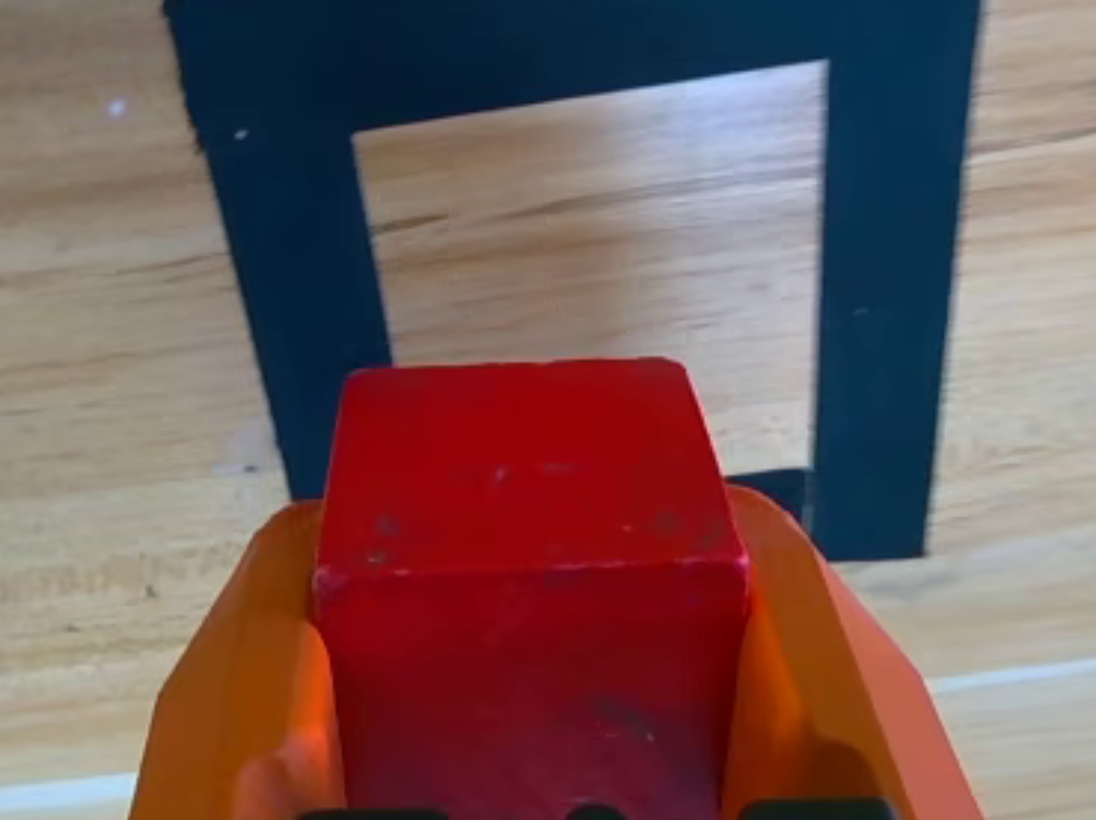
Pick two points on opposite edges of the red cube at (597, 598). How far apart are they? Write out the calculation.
Physical size: about 4.0 cm
Endpoints: (313, 608), (752, 593)
Size in pixels = sqrt((752 - 313)^2 + (608 - 593)^2) = 439 px
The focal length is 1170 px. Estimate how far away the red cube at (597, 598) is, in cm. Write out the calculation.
Distance = focal length * physical size / size in pixels = 1170 * 4.0 / 439 = 10.7 cm
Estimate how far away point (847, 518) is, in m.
0.189
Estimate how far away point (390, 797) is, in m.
0.118
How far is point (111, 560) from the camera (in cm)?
19.0
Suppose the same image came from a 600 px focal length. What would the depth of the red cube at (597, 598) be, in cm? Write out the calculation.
Distance = focal length * physical size / size in pixels = 600 * 4.0 / 439 = 5.5 cm
